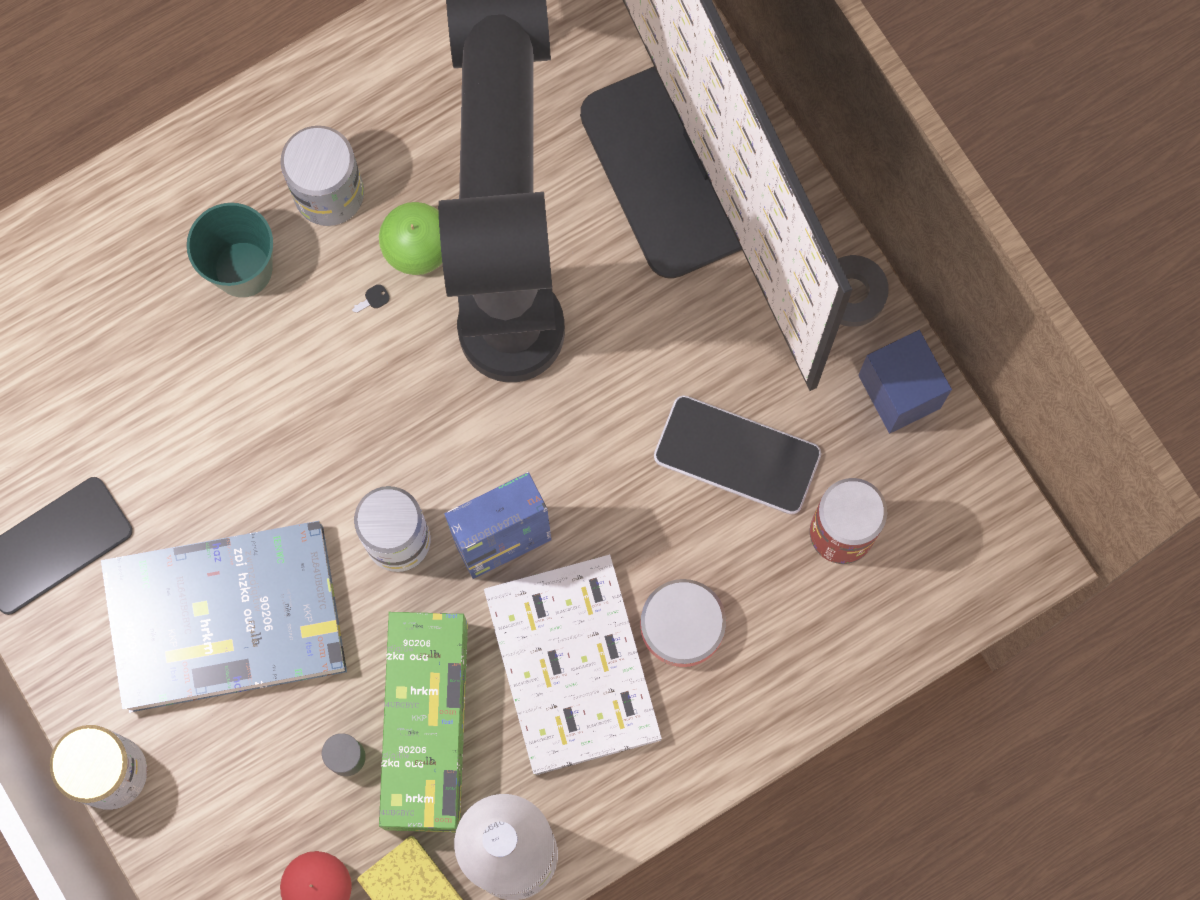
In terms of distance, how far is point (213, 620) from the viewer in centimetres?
240.2

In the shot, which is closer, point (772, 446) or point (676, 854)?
point (772, 446)

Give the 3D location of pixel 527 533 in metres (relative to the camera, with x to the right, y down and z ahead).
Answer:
(-0.071, 0.081, 2.352)

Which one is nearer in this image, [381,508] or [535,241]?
[535,241]

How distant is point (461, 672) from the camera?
235.4cm

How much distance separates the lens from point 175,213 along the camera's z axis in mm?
2526

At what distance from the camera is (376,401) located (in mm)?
2483

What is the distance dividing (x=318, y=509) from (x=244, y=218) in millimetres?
305

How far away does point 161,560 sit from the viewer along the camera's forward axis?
2.41m

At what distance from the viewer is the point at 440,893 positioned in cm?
234.4

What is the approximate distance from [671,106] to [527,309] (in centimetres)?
35.2

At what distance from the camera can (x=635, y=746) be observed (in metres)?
2.41

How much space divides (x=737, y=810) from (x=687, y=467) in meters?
0.85

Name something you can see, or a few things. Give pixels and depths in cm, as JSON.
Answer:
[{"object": "bottle", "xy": [506, 847], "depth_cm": 208.1}, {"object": "box", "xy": [500, 525], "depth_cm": 227.4}]

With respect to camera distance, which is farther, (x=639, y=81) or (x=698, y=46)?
(x=639, y=81)

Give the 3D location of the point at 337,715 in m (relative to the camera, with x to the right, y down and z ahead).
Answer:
(-0.263, 0.266, 2.416)

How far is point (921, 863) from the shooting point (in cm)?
315.1

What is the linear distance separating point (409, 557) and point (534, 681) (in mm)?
175
